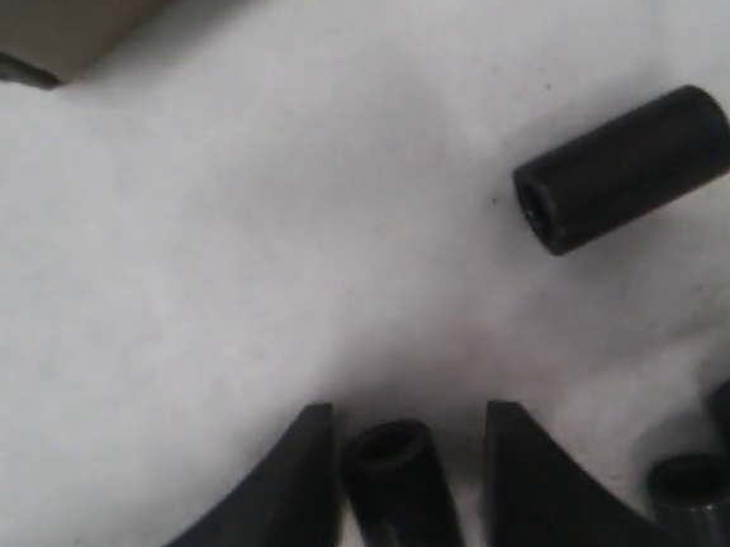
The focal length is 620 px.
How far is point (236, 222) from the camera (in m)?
0.110
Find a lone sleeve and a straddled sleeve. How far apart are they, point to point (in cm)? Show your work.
Lone sleeve: at (629, 167), depth ~ 10.3 cm
Straddled sleeve: at (404, 515), depth ~ 10.4 cm
Difference in the image plane ~ 6.8 cm
Depth difference = 10.4 - 10.3 = 0.1 cm
Straight-line distance = sqrt(difference in the image plane**2 + depth difference**2) = sqrt(6.8**2 + 0.1**2) = 6.8 cm
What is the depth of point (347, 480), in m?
0.107
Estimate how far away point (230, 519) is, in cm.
7.8
